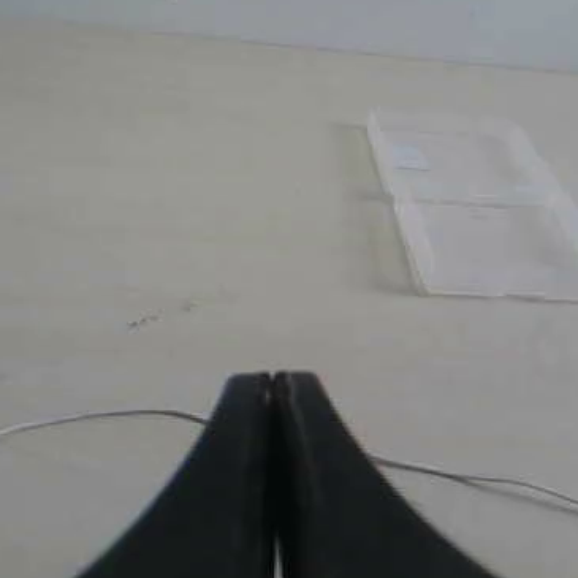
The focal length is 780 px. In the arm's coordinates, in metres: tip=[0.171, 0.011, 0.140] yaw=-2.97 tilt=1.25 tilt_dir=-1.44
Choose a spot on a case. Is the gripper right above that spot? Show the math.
Case: pixel (488, 206)
Where the gripper would land: below the picture
Error right in the picture ≈ 0.169 m
Error up in the picture ≈ 0.321 m
Picture right, in the arm's axes = (cos(yaw), sin(yaw)) = (cos(-2.97), sin(-2.97)) = (-0.985, -0.171)
Picture up, in the arm's axes = (-sin(yaw), cos(yaw)) = (0.171, -0.985)
Move = error right × picture right + error up × picture up = 0.169 × (-0.985, -0.171) + 0.321 × (0.171, -0.985) = (-0.112, -0.345) m
Target = tip + move = (0.171, 0.011) + (-0.112, -0.345) = (0.059, -0.334) m
Length of the move = √((-0.112)² + (-0.345)²) = 0.363 m
Lined up (within 0.02 m)? 0.363 ≥ 0.02, so no
